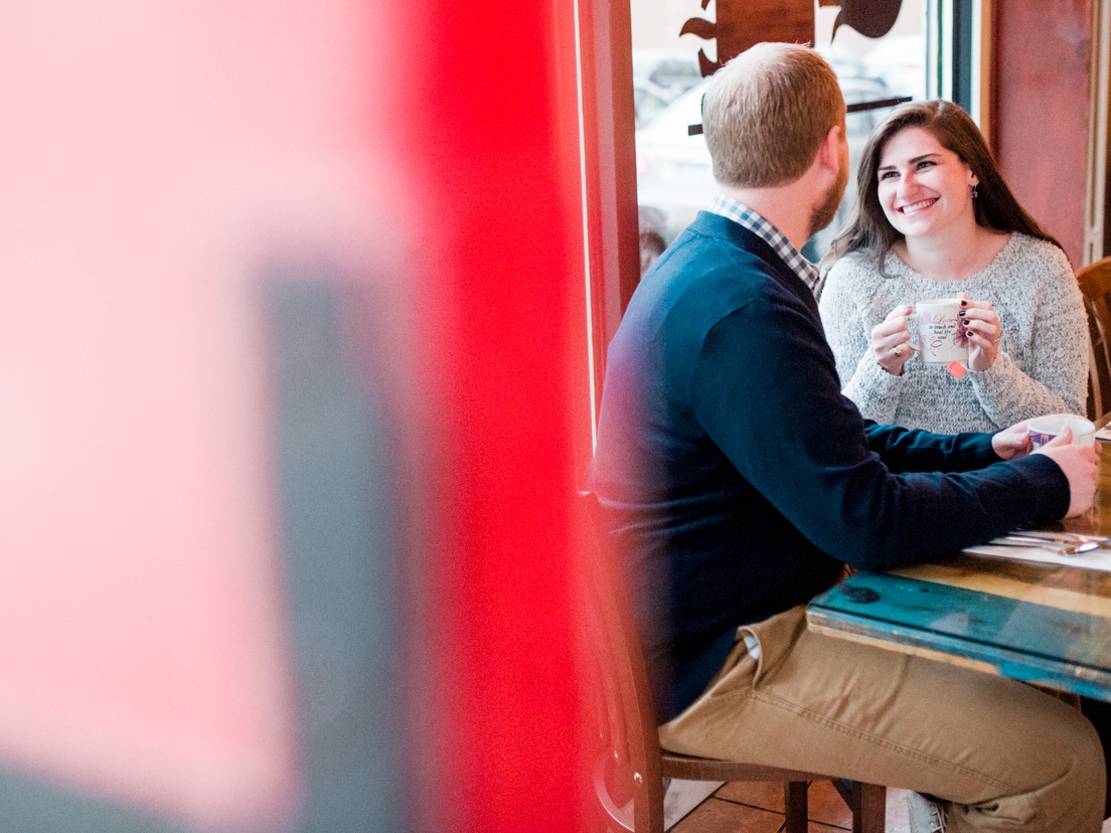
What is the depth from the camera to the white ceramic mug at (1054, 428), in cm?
171.6
